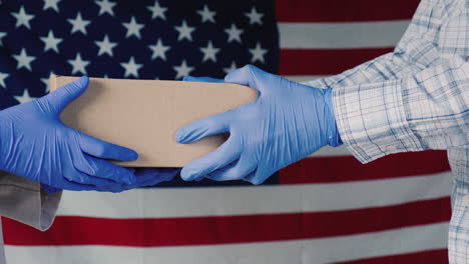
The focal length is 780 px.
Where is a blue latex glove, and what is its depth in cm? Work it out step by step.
Location: (263, 129)
Endpoints: (182, 169), (331, 101)
Span in pixels = √((331 - 182)² + (169 - 101)²) = 164 px
Real span ≈ 18.3 cm
Depth = focal length · real span / span in pixels = 780 · 18.3 / 164 = 87.0 cm
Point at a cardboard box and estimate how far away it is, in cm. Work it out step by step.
Location: (150, 115)
Endpoints: (62, 113), (255, 99)
Span in pixels = √((255 - 62)² + (113 - 99)²) = 194 px
Real span ≈ 20.7 cm
Depth = focal length · real span / span in pixels = 780 · 20.7 / 194 = 83.2 cm
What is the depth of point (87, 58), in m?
1.217
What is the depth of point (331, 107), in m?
0.878
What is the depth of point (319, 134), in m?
0.876
